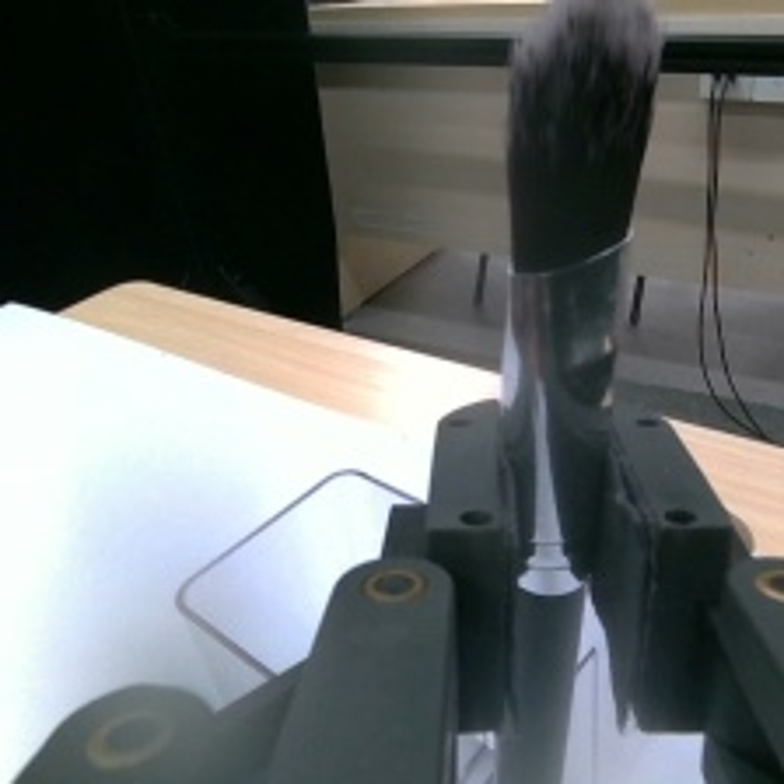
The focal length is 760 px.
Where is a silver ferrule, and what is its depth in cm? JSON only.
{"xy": [561, 302], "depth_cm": 8.0}
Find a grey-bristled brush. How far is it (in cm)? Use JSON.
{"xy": [589, 113], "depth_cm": 7.0}
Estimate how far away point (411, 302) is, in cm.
204.8
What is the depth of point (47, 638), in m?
0.308
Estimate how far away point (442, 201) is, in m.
1.640
